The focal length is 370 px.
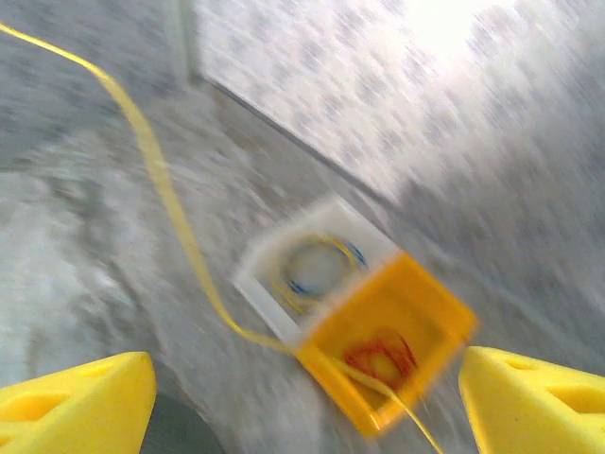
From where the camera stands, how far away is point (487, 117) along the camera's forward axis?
0.45 meters

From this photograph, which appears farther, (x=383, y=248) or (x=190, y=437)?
(x=383, y=248)

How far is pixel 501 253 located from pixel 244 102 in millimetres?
551

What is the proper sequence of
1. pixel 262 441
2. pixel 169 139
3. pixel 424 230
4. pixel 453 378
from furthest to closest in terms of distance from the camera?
pixel 169 139 > pixel 424 230 > pixel 453 378 > pixel 262 441

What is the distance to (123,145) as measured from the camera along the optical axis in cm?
64.4

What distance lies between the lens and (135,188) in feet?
1.93

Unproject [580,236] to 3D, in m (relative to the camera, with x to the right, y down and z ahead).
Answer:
(0.338, 0.012, 0.446)

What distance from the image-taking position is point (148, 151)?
641mm

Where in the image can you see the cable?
(161, 180)

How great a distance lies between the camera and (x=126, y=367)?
8.2cm

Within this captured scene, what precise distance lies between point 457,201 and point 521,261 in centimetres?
12.2

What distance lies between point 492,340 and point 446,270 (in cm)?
11.4

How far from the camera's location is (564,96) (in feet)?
1.24

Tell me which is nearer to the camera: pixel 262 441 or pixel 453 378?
pixel 262 441

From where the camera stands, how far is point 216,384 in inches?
16.71

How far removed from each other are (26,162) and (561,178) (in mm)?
773

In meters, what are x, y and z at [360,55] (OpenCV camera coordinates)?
(0.080, -0.242, 0.517)

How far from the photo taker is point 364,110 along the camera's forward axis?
1.853 ft
